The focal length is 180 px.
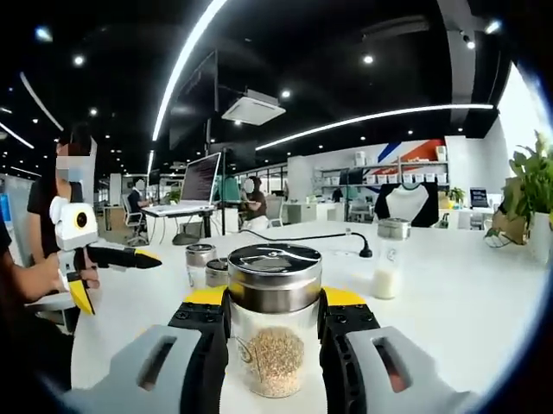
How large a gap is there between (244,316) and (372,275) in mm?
316

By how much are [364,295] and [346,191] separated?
365.9cm

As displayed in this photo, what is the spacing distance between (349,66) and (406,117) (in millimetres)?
2430

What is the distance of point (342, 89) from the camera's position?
2661 millimetres

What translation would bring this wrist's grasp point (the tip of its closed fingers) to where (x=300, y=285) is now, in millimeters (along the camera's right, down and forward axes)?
(2, -16, -44)

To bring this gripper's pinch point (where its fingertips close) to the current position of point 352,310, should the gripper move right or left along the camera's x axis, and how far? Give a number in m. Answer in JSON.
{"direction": "right", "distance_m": 0.027}

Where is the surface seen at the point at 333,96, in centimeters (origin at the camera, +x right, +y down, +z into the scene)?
(114.4, -216.1, 295.2)

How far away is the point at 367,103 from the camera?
2.976 m

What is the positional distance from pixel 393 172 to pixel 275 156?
12.063 feet

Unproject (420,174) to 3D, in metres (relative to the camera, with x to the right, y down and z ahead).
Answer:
(3.646, -0.807, 3.434)

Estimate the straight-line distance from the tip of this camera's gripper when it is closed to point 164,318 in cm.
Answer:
18.8

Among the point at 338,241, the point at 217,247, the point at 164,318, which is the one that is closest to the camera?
the point at 164,318

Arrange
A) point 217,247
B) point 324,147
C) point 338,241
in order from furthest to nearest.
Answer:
point 324,147
point 338,241
point 217,247

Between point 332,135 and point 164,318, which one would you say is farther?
point 332,135

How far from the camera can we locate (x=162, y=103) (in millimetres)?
2231

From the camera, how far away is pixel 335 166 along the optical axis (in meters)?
5.305

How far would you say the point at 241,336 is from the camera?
89mm

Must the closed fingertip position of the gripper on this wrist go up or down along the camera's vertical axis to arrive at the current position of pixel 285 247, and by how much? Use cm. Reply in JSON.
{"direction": "up", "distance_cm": 2.8}

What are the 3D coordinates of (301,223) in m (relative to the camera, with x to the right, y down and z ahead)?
(0.158, 0.097, 1.038)

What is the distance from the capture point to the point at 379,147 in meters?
4.522

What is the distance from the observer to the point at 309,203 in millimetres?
3673

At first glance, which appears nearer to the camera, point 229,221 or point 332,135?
point 229,221

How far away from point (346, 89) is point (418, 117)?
2.243 meters

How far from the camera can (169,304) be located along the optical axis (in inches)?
8.39

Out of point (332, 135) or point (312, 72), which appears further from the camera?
point (332, 135)

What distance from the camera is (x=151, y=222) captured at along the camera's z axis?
1.671m

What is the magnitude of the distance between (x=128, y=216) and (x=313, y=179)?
5192 mm
